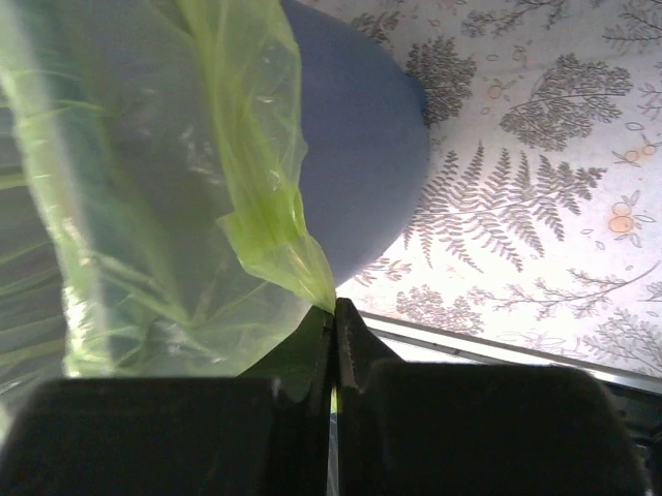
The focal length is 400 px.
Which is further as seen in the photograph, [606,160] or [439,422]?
[606,160]

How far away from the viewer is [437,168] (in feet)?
1.067

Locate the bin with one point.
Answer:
(357,154)

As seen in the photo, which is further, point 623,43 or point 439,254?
point 439,254

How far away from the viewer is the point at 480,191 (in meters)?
0.309

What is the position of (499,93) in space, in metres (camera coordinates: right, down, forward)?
(0.118, -0.114, 0.283)

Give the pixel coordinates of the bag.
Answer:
(155, 187)

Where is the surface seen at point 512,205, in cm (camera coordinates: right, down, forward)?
(13.4, -3.6, 29.8)

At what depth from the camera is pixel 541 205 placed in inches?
11.25

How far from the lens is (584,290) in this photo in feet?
0.932

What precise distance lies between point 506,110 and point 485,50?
0.044 meters

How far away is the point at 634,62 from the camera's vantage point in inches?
9.25

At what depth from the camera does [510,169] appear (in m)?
0.292

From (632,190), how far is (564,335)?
114 millimetres

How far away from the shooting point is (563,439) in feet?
0.100

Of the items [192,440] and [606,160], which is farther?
[606,160]

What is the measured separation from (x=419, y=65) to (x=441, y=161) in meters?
0.076

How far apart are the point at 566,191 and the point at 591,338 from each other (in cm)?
11.0

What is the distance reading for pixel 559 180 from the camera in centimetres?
27.5
